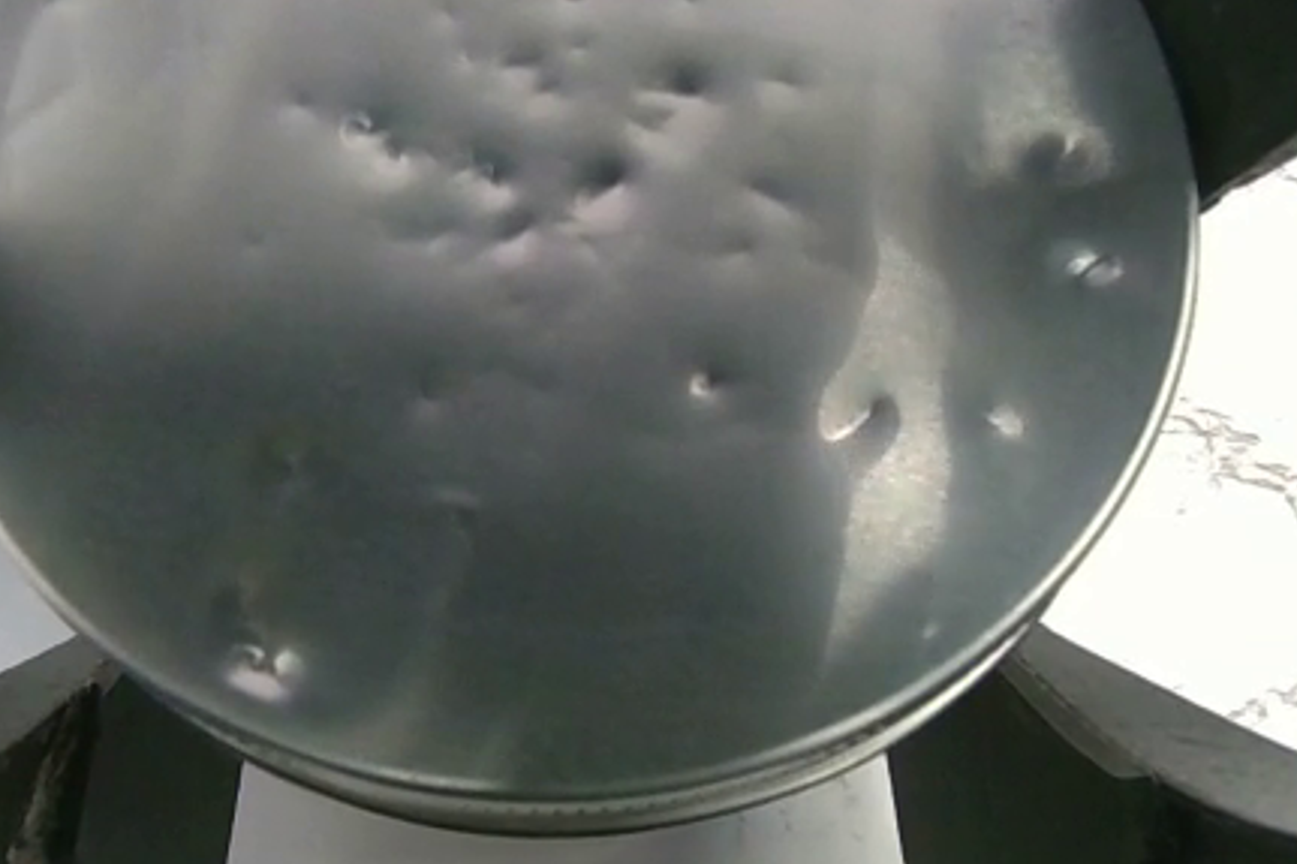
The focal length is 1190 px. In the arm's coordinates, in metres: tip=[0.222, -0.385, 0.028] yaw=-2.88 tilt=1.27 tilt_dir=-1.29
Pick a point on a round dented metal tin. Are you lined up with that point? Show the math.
Round dented metal tin: pixel (555, 176)
Where the gripper would land if lowered straight down: (576, 570)
Gap right in the image ≈ 0.006 m
Gap up in the image ≈ 0.005 m
Image right, in the arm's axes = (cos(yaw), sin(yaw)) = (cos(-2.88), sin(-2.88)) = (-0.966, -0.259)
Image up, in the arm's axes = (-sin(yaw), cos(yaw)) = (0.259, -0.966)
Move = gap right × image right + gap up × image up = 0.006 × (-0.966, -0.259) + 0.005 × (0.259, -0.966) = (-0.005, -0.006) m
New position = tip + move = (0.222, -0.385) + (-0.005, -0.006) = (0.217, -0.391) m
Length of the move = √((-0.005)² + (-0.006)²) = 0.008 m
Lined up (within 0.02 m)? 0.008 < 0.02, so yes
